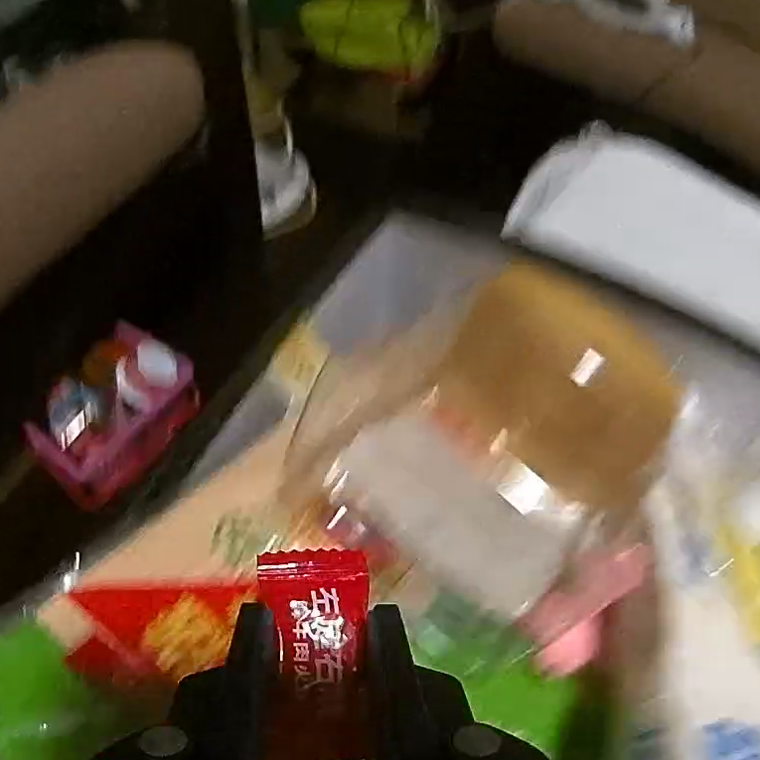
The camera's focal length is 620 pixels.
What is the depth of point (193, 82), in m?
0.644
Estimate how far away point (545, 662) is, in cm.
16.4
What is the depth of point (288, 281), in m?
0.989
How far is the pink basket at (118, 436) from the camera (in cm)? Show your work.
True size ≈ 22.5 cm
Edges: (51, 477), (176, 352)
Size in pixels = √((176 - 51)² + (477 - 352)²) = 177 px
Distance from the camera = focal length · true size / size in pixels = 620 · 22.5 / 177 = 78.8 cm
